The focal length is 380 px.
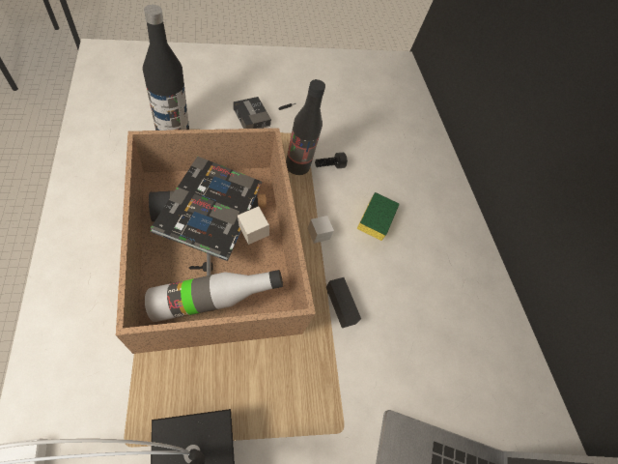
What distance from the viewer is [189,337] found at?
0.610m

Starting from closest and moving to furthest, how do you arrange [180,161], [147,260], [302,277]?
[302,277] → [147,260] → [180,161]

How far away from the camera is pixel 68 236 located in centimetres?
71.8

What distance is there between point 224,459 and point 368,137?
30.81 inches

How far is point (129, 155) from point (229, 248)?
26.1 cm

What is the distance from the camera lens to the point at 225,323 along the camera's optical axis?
22.67 inches

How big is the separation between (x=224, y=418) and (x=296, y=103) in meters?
0.776

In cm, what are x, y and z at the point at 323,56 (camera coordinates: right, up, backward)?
(3.8, 51.7, -113.9)

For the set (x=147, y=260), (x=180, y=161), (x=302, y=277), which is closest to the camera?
(x=302, y=277)

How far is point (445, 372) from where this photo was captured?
0.731m

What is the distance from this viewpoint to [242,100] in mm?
954

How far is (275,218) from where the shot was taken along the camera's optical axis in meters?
0.824

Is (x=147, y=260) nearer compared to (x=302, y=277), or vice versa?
(x=302, y=277)

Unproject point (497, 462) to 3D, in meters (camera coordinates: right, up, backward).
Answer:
(0.308, -0.379, -0.660)

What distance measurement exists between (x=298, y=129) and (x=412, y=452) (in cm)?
61.6

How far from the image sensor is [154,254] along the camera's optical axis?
2.397 feet

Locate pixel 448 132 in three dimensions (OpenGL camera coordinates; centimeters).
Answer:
(36.8, 26.4, -105.8)

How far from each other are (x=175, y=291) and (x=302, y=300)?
0.704 ft

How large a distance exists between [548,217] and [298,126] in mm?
508

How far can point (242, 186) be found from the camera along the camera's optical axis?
0.777 m

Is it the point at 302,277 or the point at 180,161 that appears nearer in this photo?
the point at 302,277

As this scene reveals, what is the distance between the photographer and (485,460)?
65.6 centimetres
